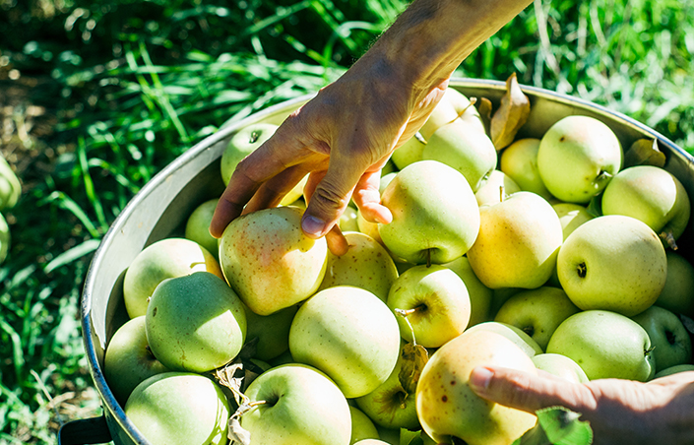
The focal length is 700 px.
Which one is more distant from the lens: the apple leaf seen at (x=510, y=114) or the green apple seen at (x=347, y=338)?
the apple leaf
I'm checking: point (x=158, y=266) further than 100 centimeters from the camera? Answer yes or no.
no
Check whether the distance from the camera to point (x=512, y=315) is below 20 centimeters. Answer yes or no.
no
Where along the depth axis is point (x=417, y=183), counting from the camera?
48.0 centimeters
